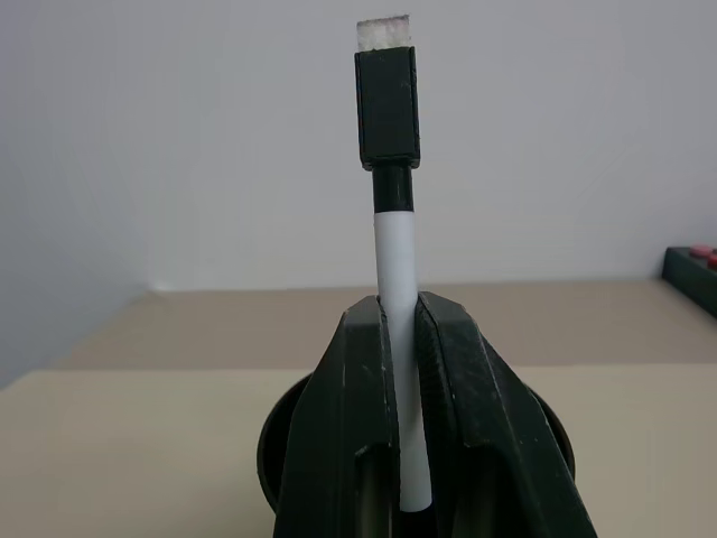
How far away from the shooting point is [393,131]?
0.095m

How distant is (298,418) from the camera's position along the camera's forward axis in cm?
6.2

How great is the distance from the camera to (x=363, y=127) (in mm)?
95

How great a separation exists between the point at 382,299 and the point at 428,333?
21mm

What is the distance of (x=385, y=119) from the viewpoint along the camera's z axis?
95mm

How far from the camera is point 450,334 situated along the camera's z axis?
0.241 feet

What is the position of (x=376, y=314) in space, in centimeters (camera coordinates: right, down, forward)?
(0.3, 0.8, 8.4)

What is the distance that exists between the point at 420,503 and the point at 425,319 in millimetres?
40

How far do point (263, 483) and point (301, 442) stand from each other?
0.219ft

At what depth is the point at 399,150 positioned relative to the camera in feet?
0.309

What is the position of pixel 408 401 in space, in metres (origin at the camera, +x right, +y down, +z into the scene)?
(0.010, 0.027, 0.091)

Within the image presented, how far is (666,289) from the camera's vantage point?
49.8 centimetres

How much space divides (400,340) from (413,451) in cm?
2.3

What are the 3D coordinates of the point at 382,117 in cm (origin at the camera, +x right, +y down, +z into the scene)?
(0.5, -3.3, 9.5)

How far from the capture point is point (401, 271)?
0.308 ft

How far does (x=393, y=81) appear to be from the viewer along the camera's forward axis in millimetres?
95

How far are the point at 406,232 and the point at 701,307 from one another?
19.62 inches
